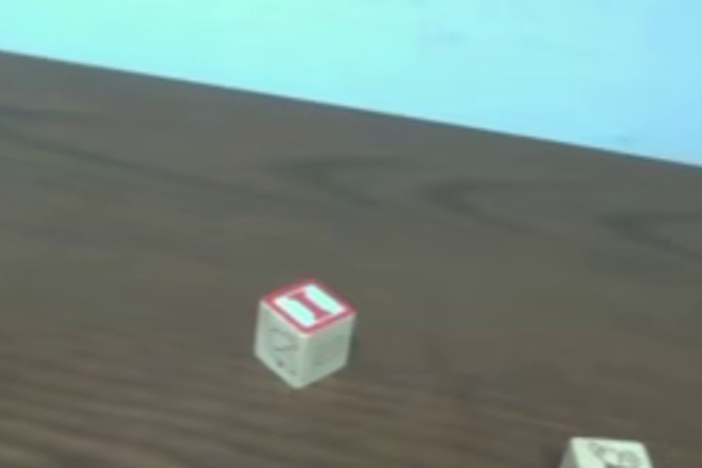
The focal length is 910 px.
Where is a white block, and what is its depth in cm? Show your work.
Pixel: (307, 313)
Opposite edges: (297, 386), (312, 281)
Span in the image = √((312 − 297)² + (386 − 281)²) = 106 px
Real span ≈ 4.5 cm
Depth = focal length × real span / span in the image = 910 × 4.5 / 106 = 38.6 cm
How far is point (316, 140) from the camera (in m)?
0.575
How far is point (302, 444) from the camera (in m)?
0.359
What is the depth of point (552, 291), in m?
0.483
